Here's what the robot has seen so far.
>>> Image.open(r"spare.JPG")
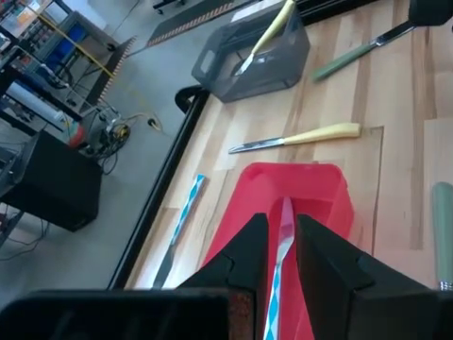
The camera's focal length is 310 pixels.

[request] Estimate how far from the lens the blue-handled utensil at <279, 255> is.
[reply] Roughly 31.7 centimeters
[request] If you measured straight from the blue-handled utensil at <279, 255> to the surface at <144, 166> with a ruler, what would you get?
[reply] Roughly 228.0 centimeters
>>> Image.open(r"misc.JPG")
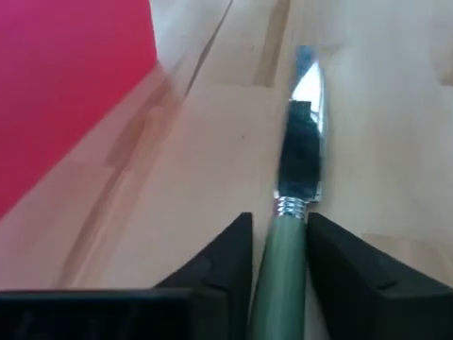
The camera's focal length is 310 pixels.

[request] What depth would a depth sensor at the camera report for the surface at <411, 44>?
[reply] Roughly 12.9 centimeters
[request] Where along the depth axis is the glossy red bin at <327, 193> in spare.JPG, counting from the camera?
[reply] Roughly 33.7 centimeters
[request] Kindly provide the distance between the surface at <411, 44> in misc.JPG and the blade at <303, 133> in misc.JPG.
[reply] Roughly 7.5 centimeters
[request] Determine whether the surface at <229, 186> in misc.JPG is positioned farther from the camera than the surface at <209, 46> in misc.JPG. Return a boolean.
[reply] False
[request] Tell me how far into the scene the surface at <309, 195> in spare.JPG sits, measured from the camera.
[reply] Roughly 35.5 centimeters
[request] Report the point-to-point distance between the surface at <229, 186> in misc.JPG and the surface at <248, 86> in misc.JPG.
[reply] Roughly 4.9 centimeters
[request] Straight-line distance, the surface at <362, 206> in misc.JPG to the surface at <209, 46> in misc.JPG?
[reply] Roughly 10.2 centimeters
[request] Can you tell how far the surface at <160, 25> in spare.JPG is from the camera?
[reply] Roughly 433.9 centimeters
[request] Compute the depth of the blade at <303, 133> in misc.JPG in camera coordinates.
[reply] Roughly 10.4 centimeters
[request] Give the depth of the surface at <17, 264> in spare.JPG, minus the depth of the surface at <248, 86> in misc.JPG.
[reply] 271.7 centimeters
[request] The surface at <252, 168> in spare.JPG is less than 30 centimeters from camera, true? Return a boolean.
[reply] False
